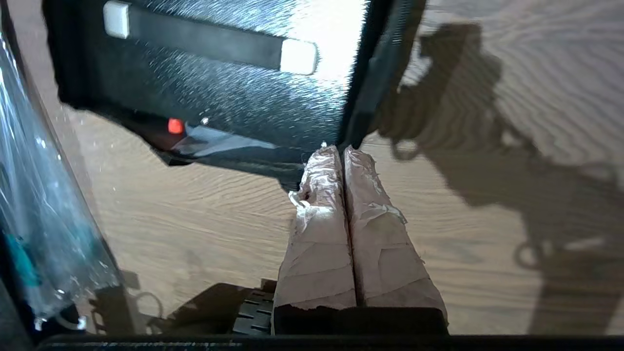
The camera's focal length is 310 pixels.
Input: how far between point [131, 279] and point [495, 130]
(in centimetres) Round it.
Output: Roughly 71 cm in a straight line.
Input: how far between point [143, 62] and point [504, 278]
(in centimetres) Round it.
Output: Roughly 54 cm in a straight line.
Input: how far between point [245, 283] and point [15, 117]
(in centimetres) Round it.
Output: Roughly 47 cm in a straight line.
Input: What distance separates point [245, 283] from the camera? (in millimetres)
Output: Looks like 578 mm.
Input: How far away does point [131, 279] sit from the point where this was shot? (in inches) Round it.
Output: About 25 in from the camera.
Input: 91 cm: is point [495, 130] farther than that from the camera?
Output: nope
